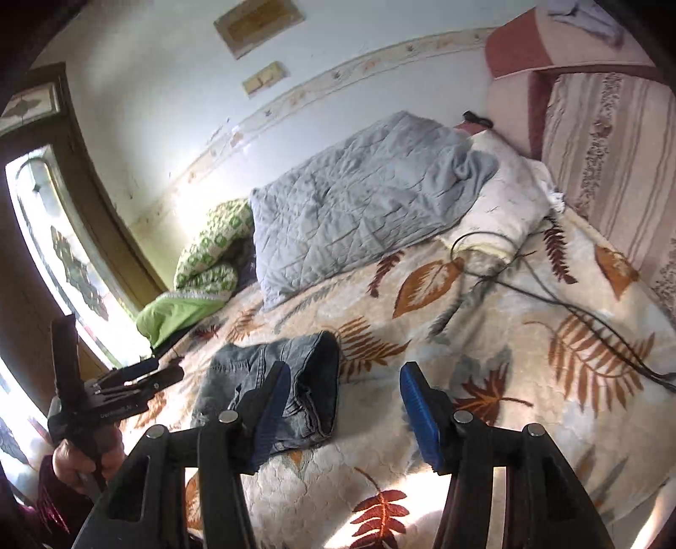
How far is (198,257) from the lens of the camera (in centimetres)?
75.8

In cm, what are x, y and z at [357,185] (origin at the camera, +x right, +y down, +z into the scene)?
(3.4, -26.1, 56.2)

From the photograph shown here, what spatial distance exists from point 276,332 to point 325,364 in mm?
249

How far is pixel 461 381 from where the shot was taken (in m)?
0.269

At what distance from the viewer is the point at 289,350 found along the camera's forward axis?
0.370 m

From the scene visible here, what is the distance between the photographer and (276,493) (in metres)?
0.242

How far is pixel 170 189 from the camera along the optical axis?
39.30 inches

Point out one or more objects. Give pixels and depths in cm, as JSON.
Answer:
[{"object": "pants", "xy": [320, 380], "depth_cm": 32.7}]

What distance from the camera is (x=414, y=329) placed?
15.01 inches

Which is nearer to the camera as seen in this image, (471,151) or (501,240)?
(501,240)

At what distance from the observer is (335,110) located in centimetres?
77.5

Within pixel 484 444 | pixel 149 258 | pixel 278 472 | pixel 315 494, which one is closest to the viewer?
pixel 484 444

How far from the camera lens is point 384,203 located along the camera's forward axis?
51.1 cm

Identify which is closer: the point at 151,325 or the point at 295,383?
the point at 295,383

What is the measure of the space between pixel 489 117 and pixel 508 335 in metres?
0.872

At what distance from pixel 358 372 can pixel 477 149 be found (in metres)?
0.523

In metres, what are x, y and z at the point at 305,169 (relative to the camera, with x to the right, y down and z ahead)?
(-0.106, -0.365, 0.665)

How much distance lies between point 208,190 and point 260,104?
1.494 ft
